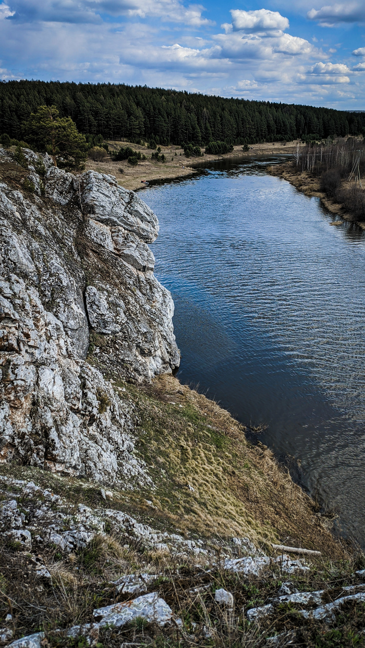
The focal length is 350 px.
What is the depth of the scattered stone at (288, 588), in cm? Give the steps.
Edges: (278, 593), (298, 590)
True span ~ 39.2 cm
Span in pixels = sqrt((298 - 278)**2 + (593 - 590)**2) = 20 px
Distance = focal length * true span / span in pixels = 350 * 39.2 / 20 = 686.0 cm
